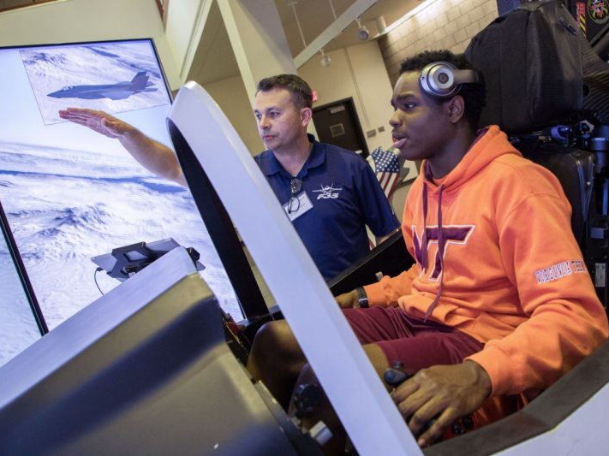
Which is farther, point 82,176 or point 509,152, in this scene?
point 82,176

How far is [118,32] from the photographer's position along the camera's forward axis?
537cm

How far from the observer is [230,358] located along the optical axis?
544 mm

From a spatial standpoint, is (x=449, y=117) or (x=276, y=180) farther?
(x=276, y=180)

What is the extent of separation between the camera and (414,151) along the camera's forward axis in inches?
45.9

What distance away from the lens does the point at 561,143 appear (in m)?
1.17

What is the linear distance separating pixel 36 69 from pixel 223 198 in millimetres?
2496

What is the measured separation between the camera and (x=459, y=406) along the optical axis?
683 millimetres

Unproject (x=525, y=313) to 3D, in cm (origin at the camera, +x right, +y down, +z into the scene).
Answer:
(46, 18, 96)

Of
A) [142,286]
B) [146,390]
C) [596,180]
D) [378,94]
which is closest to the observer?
[146,390]

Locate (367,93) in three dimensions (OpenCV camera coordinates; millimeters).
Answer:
(1265, -2692, 9117)

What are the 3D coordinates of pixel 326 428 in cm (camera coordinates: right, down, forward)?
(2, 22, 50)

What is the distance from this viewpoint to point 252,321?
1.08 metres

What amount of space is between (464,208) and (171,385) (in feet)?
2.46

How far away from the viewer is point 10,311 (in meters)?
2.19

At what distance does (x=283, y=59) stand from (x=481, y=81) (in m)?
2.66

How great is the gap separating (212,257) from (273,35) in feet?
6.23

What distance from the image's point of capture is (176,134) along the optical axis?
713mm

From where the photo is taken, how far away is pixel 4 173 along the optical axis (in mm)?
2203

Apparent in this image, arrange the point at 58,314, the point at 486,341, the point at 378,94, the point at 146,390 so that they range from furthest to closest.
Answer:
1. the point at 378,94
2. the point at 58,314
3. the point at 486,341
4. the point at 146,390

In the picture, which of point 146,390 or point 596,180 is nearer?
point 146,390

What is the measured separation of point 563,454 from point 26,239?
237cm

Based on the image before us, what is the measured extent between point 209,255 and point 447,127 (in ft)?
6.06
